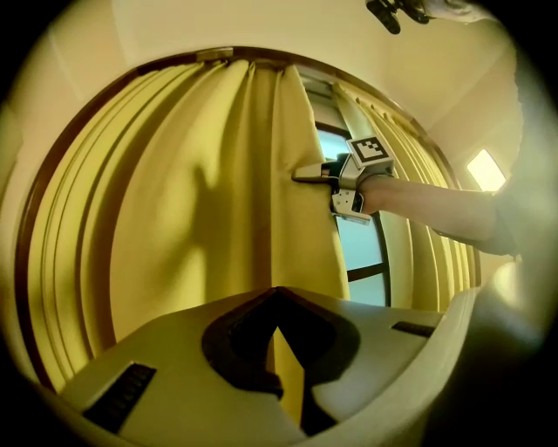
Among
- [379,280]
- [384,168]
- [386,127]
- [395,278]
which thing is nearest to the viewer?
[384,168]

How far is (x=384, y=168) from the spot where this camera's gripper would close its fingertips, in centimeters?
23.3

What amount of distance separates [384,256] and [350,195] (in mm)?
503

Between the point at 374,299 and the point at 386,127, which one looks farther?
the point at 386,127

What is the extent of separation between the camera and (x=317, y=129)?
66.4cm

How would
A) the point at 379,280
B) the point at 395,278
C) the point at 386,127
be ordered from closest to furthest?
the point at 395,278
the point at 379,280
the point at 386,127

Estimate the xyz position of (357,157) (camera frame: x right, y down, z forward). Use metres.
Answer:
(0.130, -0.104, 0.182)

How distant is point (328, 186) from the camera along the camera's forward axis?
0.782 feet

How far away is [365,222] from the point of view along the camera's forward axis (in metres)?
0.189

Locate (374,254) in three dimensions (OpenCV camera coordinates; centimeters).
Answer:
(41.3, 14.1, 48.0)

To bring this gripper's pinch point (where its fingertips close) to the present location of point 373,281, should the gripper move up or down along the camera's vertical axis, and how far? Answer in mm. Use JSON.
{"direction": "down", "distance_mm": 192}

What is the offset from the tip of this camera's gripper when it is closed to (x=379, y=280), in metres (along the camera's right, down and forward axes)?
(0.422, 0.197, 0.336)

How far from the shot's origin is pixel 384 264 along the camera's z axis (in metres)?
0.472

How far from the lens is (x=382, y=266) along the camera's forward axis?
0.468 meters

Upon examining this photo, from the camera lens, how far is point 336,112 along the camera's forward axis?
80.3cm

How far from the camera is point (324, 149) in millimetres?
618

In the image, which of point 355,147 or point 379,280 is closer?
point 355,147

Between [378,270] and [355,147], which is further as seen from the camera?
[378,270]

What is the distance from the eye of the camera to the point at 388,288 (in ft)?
1.435

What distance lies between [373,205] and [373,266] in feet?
1.353

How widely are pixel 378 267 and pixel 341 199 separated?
1.562ft

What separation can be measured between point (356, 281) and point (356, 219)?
36.8 cm

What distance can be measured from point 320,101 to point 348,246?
1.089 meters

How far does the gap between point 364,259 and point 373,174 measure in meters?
0.403

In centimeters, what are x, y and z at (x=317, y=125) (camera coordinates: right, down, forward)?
(24.4, -58.7, 67.9)

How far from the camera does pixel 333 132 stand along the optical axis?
2.258 feet
